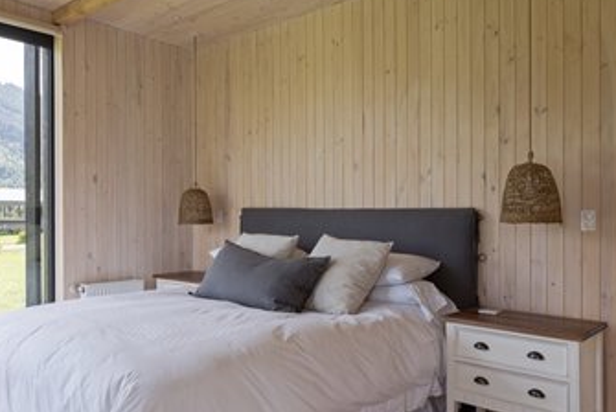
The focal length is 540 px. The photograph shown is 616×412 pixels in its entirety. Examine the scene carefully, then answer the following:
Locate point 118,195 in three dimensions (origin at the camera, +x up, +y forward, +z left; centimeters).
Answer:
(8, 452, 157)

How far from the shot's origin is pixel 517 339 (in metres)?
2.50

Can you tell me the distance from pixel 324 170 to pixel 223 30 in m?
1.59

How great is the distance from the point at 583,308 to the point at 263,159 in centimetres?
266

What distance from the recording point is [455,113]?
3291 mm

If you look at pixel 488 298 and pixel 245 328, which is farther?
pixel 488 298

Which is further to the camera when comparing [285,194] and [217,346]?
[285,194]

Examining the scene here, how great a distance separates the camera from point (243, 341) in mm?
2160

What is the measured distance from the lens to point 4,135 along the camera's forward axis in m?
4.10

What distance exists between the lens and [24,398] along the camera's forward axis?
2050mm

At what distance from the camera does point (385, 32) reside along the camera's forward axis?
3.67 meters

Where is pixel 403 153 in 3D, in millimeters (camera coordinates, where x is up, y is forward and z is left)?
(345, 3558, -637)

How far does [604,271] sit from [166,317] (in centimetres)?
220

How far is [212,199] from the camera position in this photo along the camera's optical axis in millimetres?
4884

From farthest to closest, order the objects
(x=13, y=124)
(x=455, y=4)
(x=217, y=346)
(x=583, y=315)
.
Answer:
(x=13, y=124), (x=455, y=4), (x=583, y=315), (x=217, y=346)

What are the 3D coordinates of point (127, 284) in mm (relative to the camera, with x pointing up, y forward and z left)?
(-645, 4438, 1475)

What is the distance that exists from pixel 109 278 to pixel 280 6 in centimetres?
255

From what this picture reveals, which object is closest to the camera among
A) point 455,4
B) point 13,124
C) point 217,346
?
point 217,346

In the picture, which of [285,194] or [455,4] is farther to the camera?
[285,194]

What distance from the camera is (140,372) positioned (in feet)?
5.90

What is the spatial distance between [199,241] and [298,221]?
1379mm

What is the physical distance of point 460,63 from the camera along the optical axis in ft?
10.7

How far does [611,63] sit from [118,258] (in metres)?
3.79
